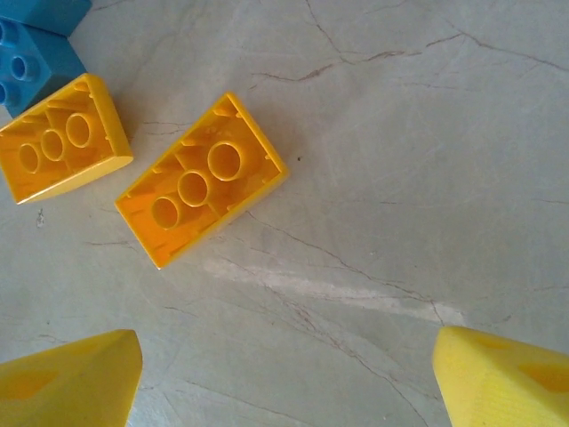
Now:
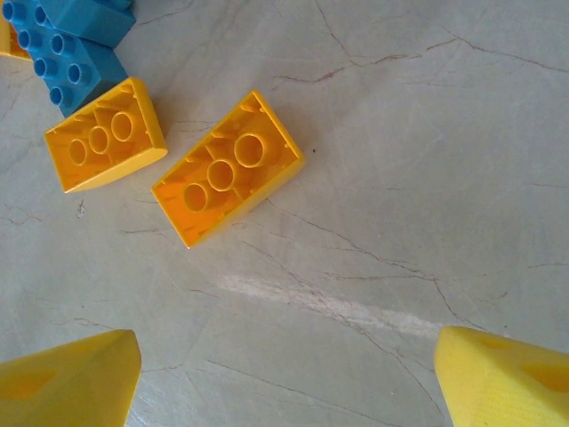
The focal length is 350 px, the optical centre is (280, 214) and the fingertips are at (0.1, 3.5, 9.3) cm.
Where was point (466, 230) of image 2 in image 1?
[467, 249]
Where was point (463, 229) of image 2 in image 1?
[464, 247]
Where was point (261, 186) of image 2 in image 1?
[239, 202]
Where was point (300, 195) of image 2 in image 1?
[283, 207]
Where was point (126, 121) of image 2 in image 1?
[83, 124]
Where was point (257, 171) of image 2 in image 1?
[234, 183]
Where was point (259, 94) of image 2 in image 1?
[234, 97]
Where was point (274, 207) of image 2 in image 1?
[255, 220]
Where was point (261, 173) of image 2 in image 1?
[239, 184]
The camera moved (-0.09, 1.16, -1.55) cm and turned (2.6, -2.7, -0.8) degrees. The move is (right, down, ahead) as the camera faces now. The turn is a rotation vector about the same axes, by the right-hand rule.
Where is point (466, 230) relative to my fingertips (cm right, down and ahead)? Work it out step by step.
Match in image 1: (467, 249)
Lens distortion: small
Corrected for the turn = (467, 249) rotated by (-2.6, 2.7, 0.8) degrees = (489, 269)
Disparity in y = 269 - 230 = 39 px
Pixels from centre = 269 - 214 = 55 px
Depth = (focal length · move down - pixels from centre · move ahead) / disparity = (350 · 1.16 - 55 · (-1.55)) / 39 = (406 - (-85.25)) / 39 = 491.25 / 39 = 12.6 cm
Right of the camera = (x - centre x) · depth / focal length = (466 - 280) · 12.6 / 350 = 6.7 cm
Down from the camera = (y - centre y) · depth / focal length = (230 - 214) · 12.6 / 350 = 0.6 cm
From the fingertips = (right, down, depth) - fingertips = (6.7, 0.6, 12.6) - (0.1, 3.5, 9.3) = (6.6, -2.9, 3.3) cm
Between the fingers? no
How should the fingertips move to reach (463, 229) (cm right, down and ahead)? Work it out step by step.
Match in image 1: (464, 247)
Lens distortion: small
Corrected for the turn = (464, 247) rotated by (-2.6, 2.7, 0.8) degrees = (486, 267)
Disparity in y = 267 - 229 = 38 px
Pixels from centre = 267 - 214 = 53 px
Depth = (focal length · move down - pixels from centre · move ahead) / disparity = (350 · 1.16 - 53 · (-1.55)) / 38 = (406 - (-82.15)) / 38 = 488.15 / 38 = 12.8 cm
Right of the camera = (x - centre x) · depth / focal length = (463 - 280) · 12.8 / 350 = 6.7 cm
Down from the camera = (y - centre y) · depth / focal length = (229 - 214) · 12.8 / 350 = 0.5 cm
From the fingertips = (right, down, depth) - fingertips = (6.7, 0.5, 12.8) - (0.1, 3.5, 9.3) = (6.6, -3.0, 3.5) cm
Between the fingers? no
